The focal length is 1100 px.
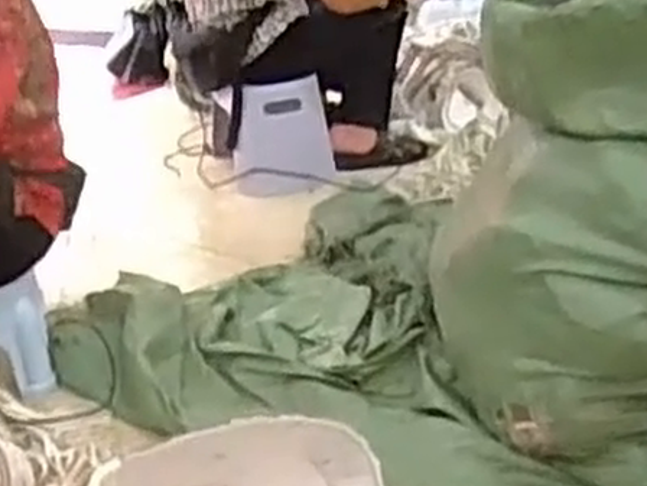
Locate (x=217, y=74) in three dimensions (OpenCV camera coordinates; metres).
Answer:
(-0.245, -0.389, 2.513)

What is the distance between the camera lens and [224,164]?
2656 mm

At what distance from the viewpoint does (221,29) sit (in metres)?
2.47

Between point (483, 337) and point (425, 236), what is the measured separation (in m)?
0.54

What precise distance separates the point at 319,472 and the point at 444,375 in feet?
3.10

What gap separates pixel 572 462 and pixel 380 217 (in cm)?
82.2

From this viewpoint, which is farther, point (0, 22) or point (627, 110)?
point (0, 22)

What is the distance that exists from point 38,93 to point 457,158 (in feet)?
3.60

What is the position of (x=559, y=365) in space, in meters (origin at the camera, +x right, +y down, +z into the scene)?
(0.282, 0.146, 1.380)

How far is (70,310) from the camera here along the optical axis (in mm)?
1976

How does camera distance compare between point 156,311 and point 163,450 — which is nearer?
point 163,450

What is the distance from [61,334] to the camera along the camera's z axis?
6.249ft

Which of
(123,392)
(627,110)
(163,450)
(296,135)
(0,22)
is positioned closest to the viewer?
(163,450)

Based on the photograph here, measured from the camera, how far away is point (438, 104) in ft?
9.31

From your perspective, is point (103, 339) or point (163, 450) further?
point (103, 339)

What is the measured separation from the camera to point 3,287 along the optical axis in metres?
1.68

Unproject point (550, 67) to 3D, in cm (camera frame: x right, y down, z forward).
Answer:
(26.5, -20.8, 132.3)

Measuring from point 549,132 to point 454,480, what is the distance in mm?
539

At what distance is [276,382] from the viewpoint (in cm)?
177.7

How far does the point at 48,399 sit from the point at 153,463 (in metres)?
1.27

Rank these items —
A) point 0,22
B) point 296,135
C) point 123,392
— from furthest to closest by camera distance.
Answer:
point 296,135 → point 123,392 → point 0,22

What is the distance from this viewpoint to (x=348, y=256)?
207.3 cm

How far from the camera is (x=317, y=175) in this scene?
8.383 feet
